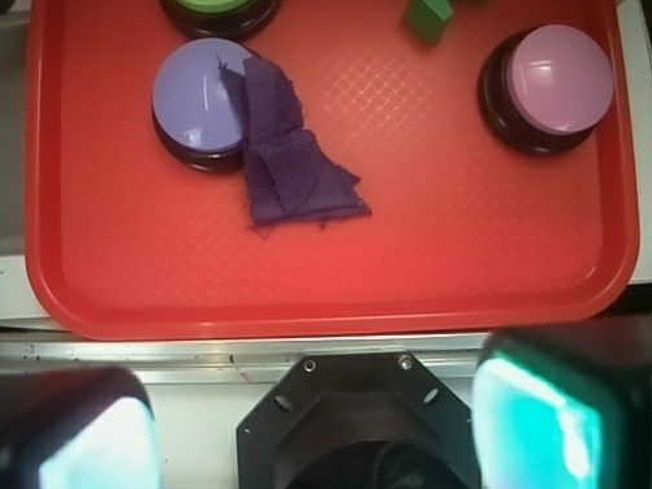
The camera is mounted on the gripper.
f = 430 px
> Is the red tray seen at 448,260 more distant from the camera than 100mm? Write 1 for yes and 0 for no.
1
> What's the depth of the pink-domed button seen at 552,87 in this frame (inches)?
That's 10.3in.
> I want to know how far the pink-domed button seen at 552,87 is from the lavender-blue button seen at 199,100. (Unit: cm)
Somewhere around 22.0cm.
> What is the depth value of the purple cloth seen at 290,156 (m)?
The depth is 0.264m.
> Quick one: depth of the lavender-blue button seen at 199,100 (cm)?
Roughly 26.2cm from the viewpoint.
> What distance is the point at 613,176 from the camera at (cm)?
It's roughly 29.0cm from the lens.
